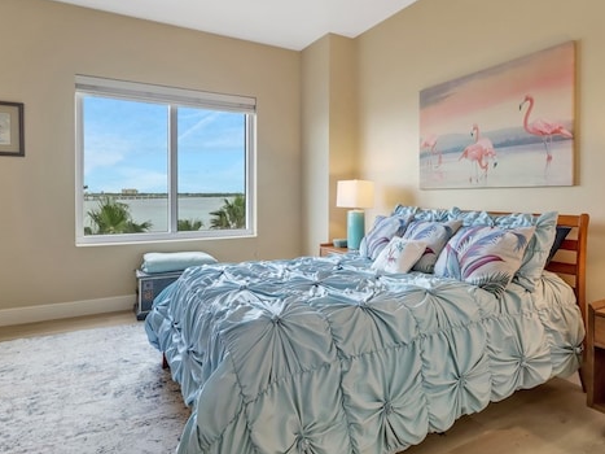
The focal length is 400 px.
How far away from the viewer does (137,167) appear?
4.03 metres

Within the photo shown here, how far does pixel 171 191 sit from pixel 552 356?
3.56 meters

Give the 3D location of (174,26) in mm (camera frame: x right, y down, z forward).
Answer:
(-1300, -2029, 3952)

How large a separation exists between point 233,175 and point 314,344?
3328 mm

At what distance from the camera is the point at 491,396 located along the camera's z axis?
184cm

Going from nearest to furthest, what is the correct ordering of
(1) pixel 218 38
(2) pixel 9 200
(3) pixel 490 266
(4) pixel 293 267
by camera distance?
(3) pixel 490 266, (4) pixel 293 267, (2) pixel 9 200, (1) pixel 218 38

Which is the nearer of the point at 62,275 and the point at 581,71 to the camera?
the point at 581,71

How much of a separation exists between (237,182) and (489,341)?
10.9 ft

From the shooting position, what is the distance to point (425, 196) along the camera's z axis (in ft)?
11.2

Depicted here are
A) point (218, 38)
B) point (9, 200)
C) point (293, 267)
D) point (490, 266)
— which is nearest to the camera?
point (490, 266)

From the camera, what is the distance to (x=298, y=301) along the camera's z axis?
1.69 meters

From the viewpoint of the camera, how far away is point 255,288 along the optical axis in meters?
1.95

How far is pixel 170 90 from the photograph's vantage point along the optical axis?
399 cm

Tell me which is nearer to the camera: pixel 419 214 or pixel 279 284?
pixel 279 284

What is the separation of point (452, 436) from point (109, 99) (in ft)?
12.8

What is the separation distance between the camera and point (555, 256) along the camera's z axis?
2497 mm

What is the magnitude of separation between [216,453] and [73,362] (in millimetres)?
1890

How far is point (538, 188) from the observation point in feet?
8.46

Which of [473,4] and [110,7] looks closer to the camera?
[473,4]

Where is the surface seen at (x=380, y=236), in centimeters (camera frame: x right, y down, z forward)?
(56, 7, 287)

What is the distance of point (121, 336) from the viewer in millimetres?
3166

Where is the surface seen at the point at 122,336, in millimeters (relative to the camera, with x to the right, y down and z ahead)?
(-1423, 861, 3166)

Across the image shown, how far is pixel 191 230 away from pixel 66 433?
2.62 metres
